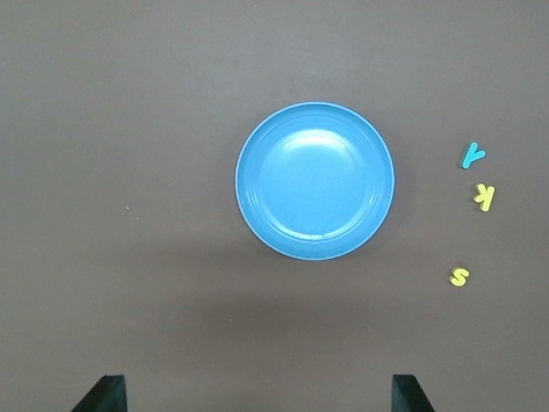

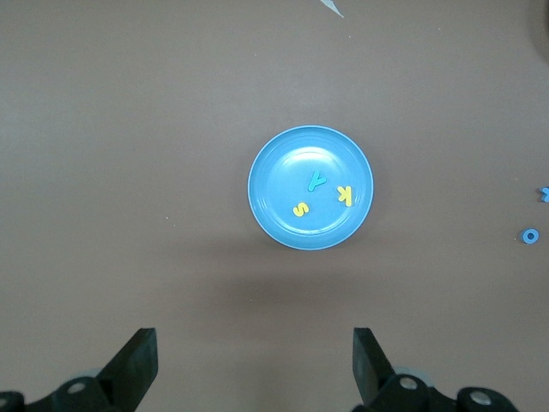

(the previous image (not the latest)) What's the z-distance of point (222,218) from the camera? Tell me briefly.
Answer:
The camera is 0.594 m from point (222,218).
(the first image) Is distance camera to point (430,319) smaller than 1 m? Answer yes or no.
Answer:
Yes
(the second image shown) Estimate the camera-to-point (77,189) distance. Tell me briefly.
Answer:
Approximately 0.563 m.
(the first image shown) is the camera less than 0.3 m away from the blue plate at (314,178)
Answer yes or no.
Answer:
No
